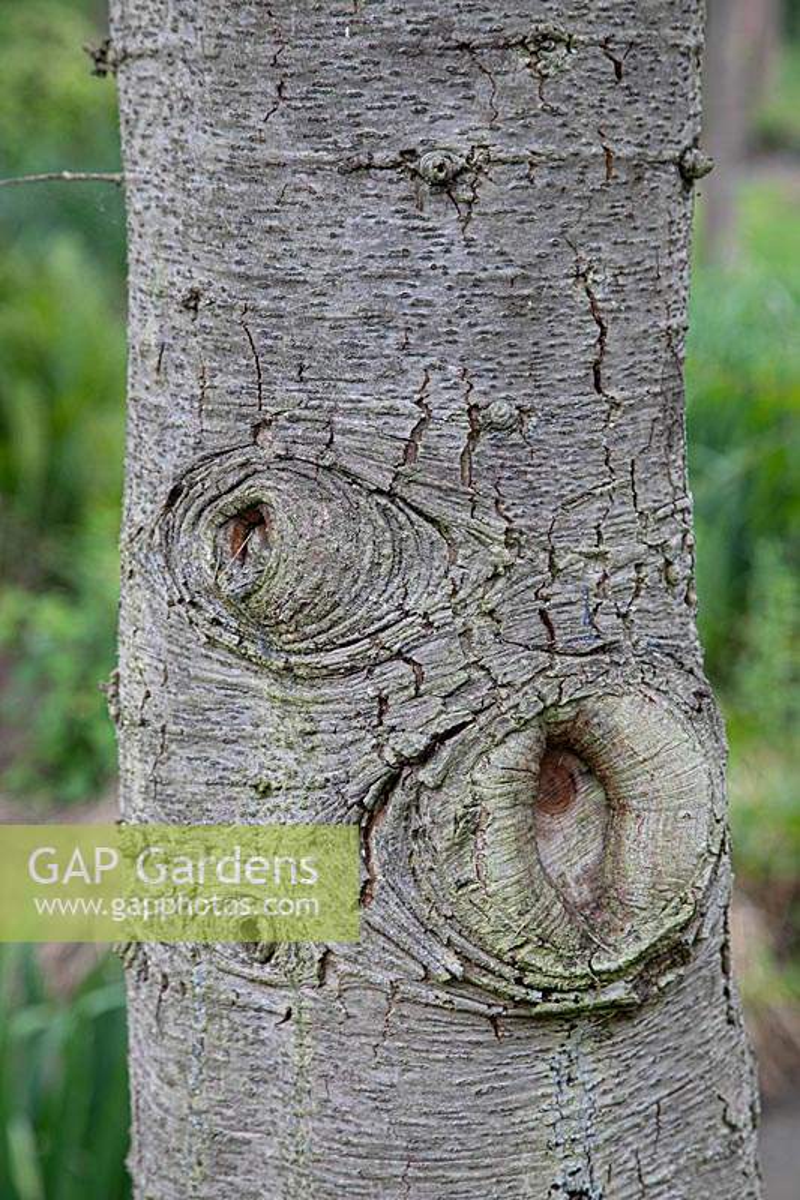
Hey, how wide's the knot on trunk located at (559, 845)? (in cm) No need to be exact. approx. 15 cm
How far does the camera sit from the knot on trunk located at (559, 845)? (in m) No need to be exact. approx. 0.83 m
